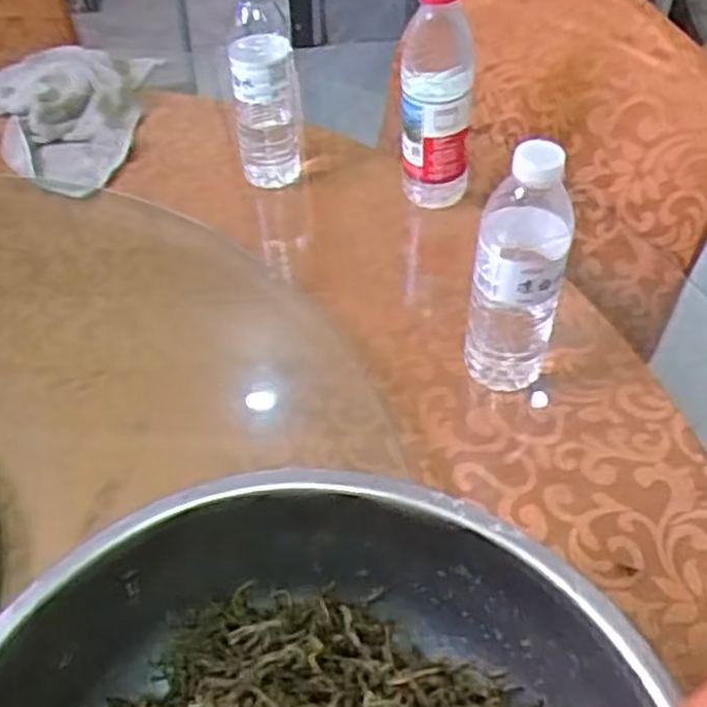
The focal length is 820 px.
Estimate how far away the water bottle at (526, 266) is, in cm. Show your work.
Edge pixels: (544, 140), (494, 391)
True size ≈ 18.8 cm
Apparent size = √((544 − 494)² + (391 − 140)²) = 256 px
Distance = focal length × true size / apparent size = 820 × 18.8 / 256 = 60.2 cm
